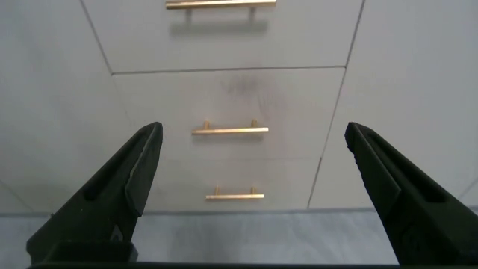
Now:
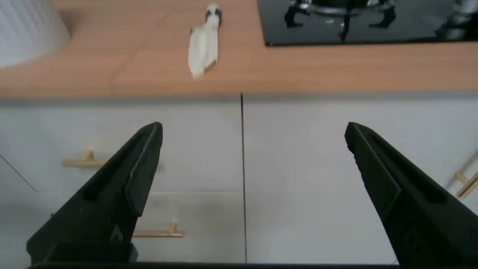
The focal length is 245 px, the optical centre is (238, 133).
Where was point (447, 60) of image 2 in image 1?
out of view
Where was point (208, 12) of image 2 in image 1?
out of view
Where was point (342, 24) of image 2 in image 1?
out of view
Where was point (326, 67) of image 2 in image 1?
out of view
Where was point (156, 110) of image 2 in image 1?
out of view
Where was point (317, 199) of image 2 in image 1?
[415, 95]
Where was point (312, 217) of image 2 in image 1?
[399, 126]
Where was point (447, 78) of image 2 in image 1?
out of view
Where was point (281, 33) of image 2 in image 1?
out of view
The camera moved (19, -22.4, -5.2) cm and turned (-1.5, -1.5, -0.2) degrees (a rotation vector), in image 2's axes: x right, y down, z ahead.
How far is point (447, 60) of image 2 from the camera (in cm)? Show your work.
In image 1: out of view, so can't triangulate
Estimated depth ≈ 32.2 cm
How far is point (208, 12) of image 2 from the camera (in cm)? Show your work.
In image 1: out of view, so can't triangulate
Estimated depth ≈ 44.4 cm
